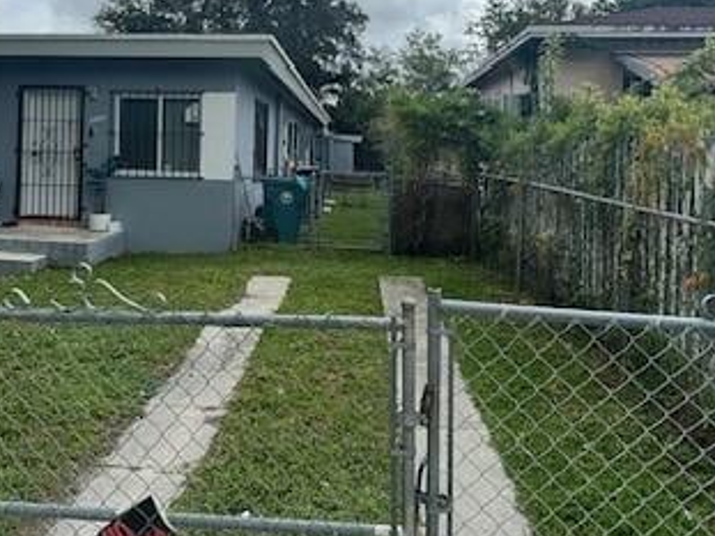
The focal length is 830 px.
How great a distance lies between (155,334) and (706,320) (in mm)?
5181

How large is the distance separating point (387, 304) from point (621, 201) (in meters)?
2.76

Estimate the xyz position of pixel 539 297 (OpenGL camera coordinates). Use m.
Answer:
(1.90, -0.28, -9.21)

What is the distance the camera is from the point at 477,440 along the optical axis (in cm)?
462

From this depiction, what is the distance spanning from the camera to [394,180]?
1282cm

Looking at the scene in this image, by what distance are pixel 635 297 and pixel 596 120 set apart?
175 centimetres

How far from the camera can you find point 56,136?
1190cm

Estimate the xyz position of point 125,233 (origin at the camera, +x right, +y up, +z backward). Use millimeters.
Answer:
(-3363, 505, -11832)

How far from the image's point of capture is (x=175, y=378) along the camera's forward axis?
18.2 feet

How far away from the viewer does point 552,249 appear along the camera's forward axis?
8.86 m

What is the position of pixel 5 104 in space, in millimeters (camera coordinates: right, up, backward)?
(-5207, 2402, -11724)

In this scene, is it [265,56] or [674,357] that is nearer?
[674,357]

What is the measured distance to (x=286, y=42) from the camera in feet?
129

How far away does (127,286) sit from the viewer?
9.02 metres

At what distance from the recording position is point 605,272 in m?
7.36

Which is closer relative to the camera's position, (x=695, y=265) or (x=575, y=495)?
(x=575, y=495)

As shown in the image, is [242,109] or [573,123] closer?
[573,123]

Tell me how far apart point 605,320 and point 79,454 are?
2.91m

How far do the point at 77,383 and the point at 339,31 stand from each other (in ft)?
123

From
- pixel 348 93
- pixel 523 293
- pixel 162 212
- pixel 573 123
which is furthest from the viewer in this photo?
pixel 348 93

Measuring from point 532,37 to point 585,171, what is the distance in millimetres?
6786

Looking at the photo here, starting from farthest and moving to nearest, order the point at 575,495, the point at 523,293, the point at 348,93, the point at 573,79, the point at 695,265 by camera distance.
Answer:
the point at 348,93, the point at 573,79, the point at 523,293, the point at 695,265, the point at 575,495

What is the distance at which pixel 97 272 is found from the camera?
9.81m
